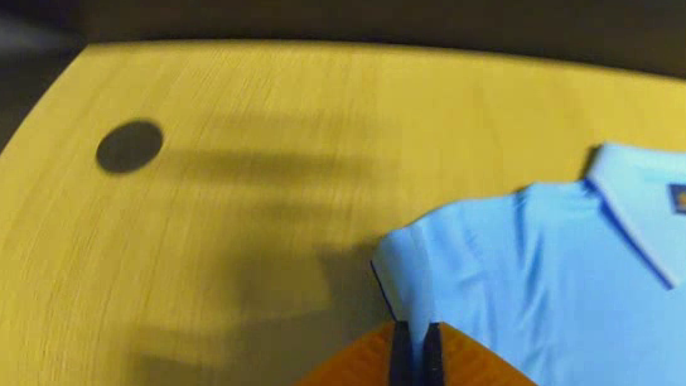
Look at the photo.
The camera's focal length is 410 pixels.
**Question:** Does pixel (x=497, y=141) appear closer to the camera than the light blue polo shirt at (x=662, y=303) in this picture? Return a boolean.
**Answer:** false

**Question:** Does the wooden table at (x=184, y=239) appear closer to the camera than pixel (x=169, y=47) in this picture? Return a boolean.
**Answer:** true

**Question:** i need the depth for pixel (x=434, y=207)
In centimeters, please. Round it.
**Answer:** Around 23 cm.

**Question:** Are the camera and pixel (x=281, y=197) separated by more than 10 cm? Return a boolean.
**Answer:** true

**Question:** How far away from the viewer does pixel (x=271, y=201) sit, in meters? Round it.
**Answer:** I'd estimate 0.24 m.

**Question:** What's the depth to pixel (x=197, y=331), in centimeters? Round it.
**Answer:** 20 cm.

